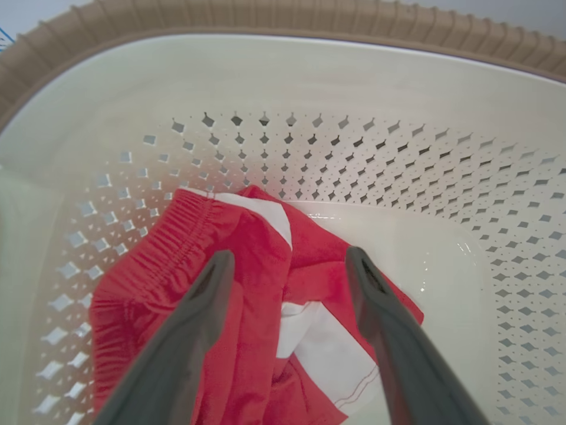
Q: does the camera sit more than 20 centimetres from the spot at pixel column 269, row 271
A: No
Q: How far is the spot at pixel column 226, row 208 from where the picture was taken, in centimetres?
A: Approx. 13.6 centimetres
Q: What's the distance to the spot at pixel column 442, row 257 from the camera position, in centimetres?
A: Approx. 19.9 centimetres
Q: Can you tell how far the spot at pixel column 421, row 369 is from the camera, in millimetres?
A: Approx. 61 millimetres
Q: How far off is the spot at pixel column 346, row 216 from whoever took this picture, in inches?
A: Approx. 7.7 inches
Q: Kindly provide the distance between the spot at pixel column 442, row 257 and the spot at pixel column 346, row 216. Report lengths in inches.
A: Approx. 3.0 inches
